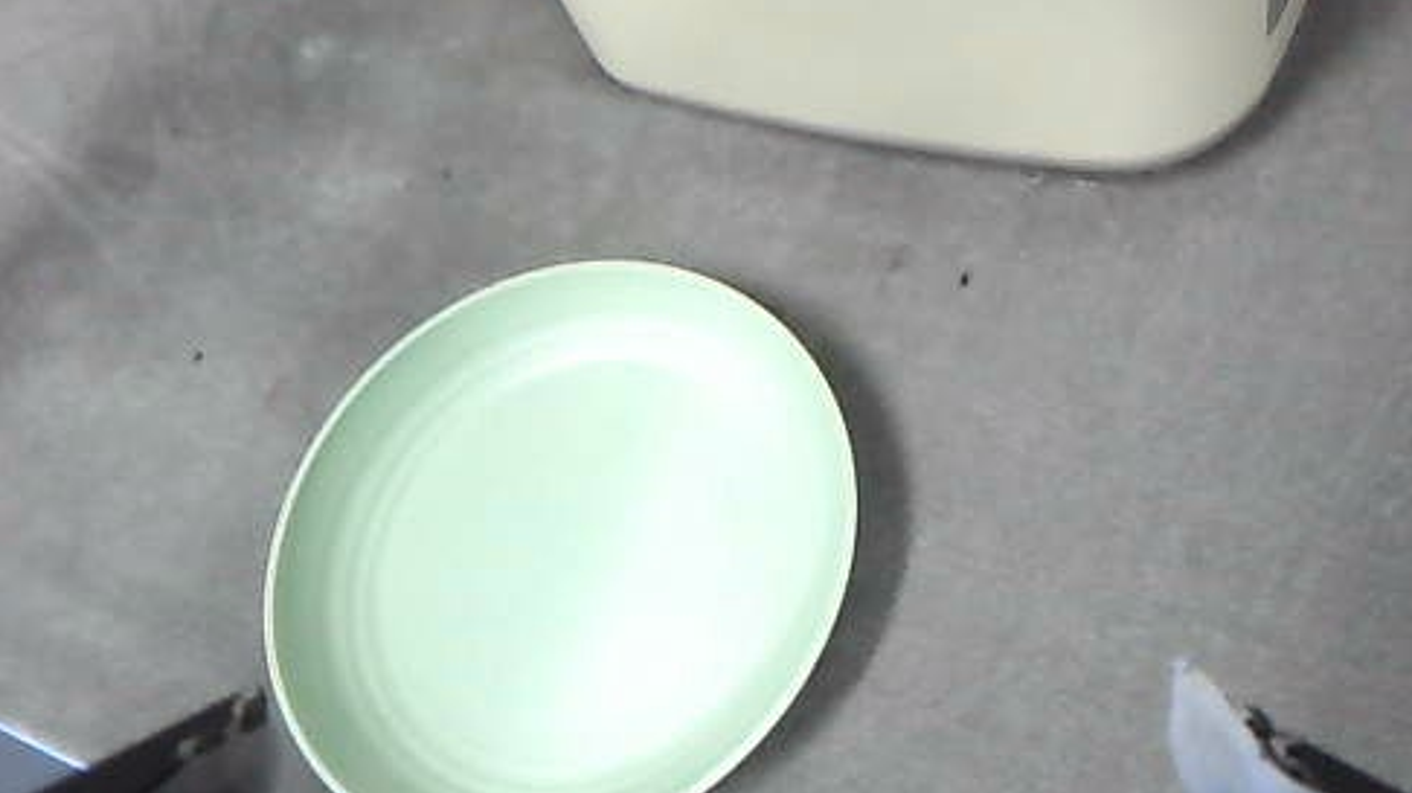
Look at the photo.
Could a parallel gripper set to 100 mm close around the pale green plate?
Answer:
No.
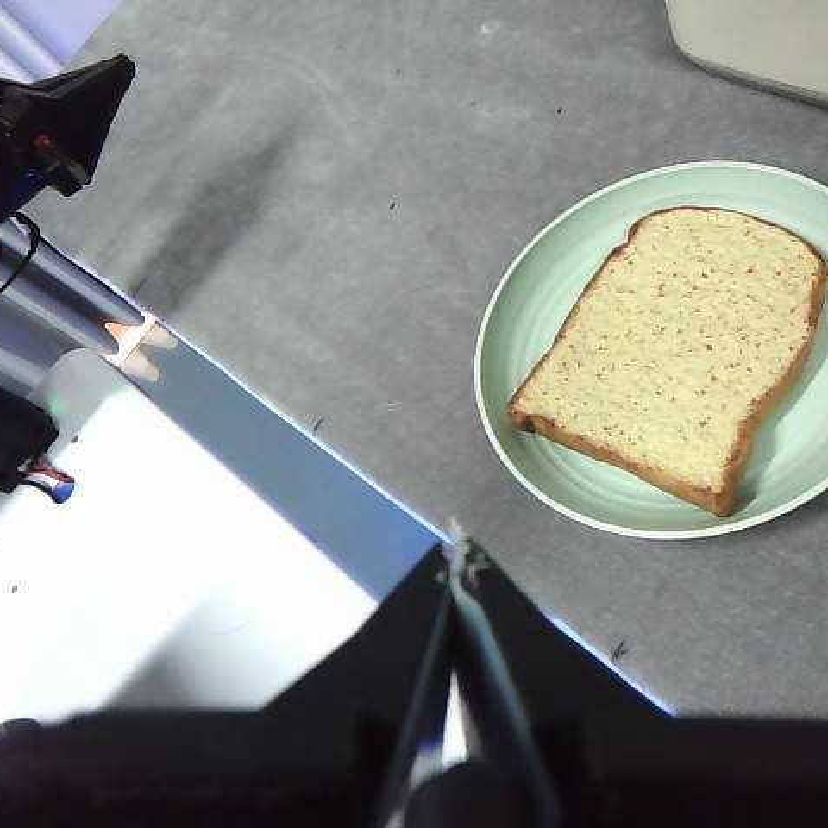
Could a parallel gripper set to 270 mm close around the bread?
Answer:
Yes.
